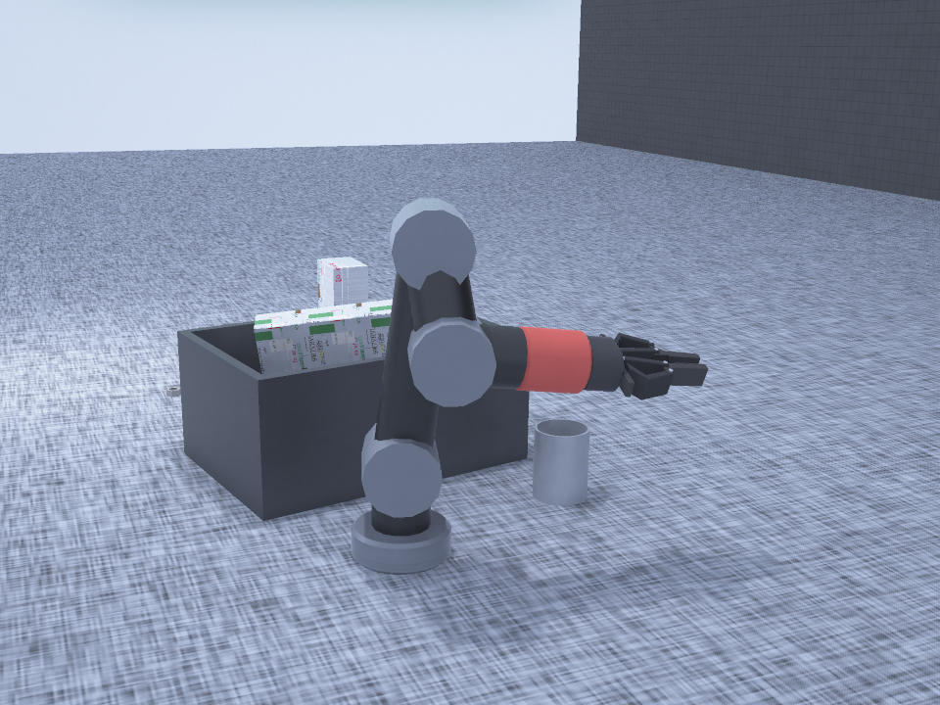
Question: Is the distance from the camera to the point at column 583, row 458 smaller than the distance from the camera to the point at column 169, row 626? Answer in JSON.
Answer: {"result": false}

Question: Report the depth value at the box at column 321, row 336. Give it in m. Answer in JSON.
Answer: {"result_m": 1.4}

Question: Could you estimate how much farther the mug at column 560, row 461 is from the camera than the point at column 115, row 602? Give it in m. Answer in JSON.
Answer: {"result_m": 0.2}

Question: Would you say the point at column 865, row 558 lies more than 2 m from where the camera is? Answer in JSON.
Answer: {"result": false}

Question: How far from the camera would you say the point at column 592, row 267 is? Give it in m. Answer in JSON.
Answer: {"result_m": 2.8}

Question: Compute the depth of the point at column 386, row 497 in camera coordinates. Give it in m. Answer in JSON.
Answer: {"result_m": 1.1}

